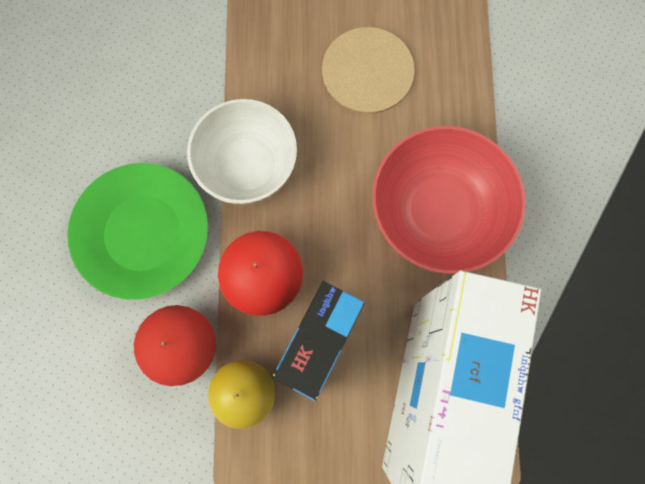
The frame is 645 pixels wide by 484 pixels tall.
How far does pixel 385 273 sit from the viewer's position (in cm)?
61.6

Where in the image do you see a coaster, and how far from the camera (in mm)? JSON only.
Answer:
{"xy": [368, 70], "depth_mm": 658}

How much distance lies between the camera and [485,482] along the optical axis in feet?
1.223

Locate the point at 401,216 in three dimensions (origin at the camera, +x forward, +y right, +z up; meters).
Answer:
(0.620, 0.082, 0.026)

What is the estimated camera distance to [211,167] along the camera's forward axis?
2.063ft

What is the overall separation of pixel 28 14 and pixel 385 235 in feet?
1.584

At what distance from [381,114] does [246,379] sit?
31.6cm

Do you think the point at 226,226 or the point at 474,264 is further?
the point at 226,226

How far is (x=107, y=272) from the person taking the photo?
0.609 meters

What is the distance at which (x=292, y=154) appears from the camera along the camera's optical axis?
608 millimetres

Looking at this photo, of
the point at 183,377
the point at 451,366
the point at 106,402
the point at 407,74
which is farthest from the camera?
the point at 407,74

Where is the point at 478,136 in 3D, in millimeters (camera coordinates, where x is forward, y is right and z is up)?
(597, 156, 105)

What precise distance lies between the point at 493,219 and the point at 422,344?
182 millimetres

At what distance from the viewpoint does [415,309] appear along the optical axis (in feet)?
1.938

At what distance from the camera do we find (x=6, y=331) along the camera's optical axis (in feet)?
1.996

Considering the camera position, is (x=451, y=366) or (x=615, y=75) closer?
(x=451, y=366)

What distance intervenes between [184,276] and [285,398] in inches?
6.23

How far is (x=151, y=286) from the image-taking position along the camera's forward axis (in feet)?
1.973
